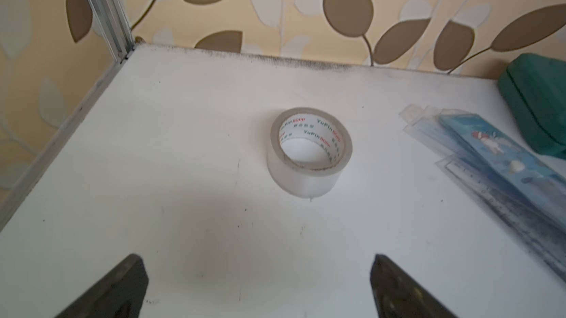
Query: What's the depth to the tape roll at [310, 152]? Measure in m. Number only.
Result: 0.315
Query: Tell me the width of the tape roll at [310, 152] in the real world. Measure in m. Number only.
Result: 0.090
